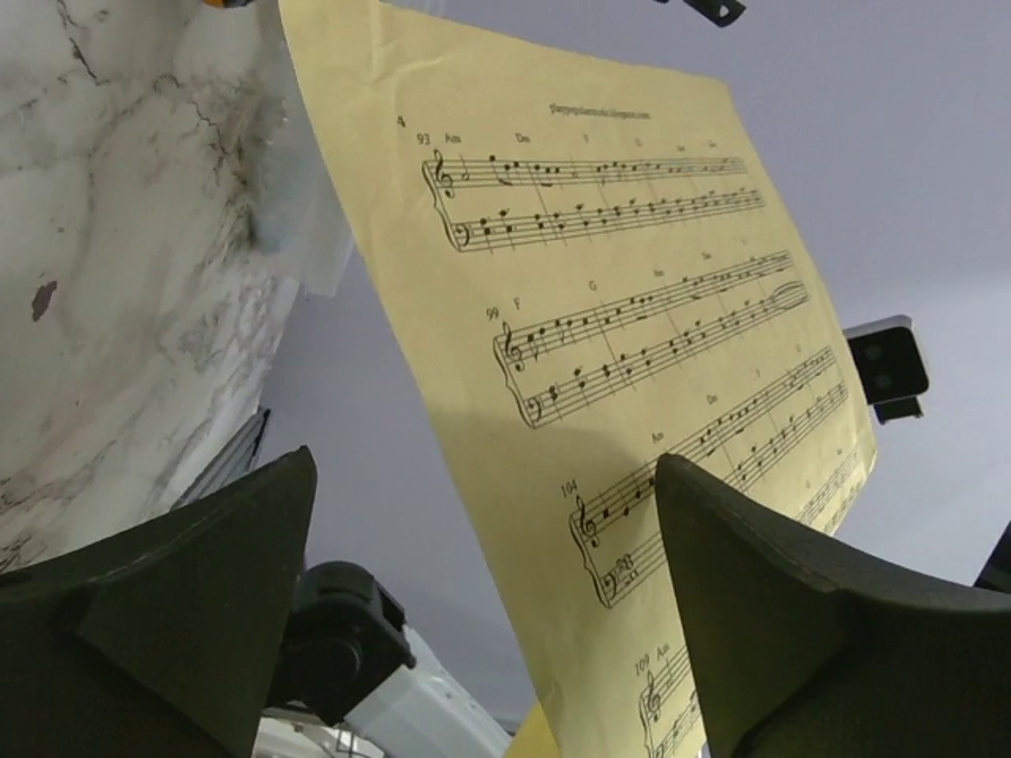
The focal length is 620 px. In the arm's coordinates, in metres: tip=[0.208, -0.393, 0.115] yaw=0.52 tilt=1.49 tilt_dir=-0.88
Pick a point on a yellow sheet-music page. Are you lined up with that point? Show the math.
Yellow sheet-music page: at (605, 299)
Going straight down, the gripper lands at: (1, 316)
Gap right in the image: about 0.038 m
Gap up in the image: about -0.031 m, after correcting for the viewing angle (in raw pixels, the point is above the landing spot)
Image right, in the arm's axes = (cos(yaw), sin(yaw)) = (cos(0.52), sin(0.52)) = (0.868, 0.497)
Image up, in the arm's axes = (-sin(yaw), cos(yaw)) = (-0.497, 0.868)
Move = gap right * image right + gap up * image up = 0.038 * (0.868, 0.497) + (-0.031) * (-0.497, 0.868) = (0.048, -0.008) m
New position = tip + move = (0.208, -0.393) + (0.048, -0.008) = (0.256, -0.401) m
Length of the move = sqrt(0.048^2 + (-0.008)^2) = 0.049 m
Lined up (within 0.02 m)? 0.049 >= 0.02, so no
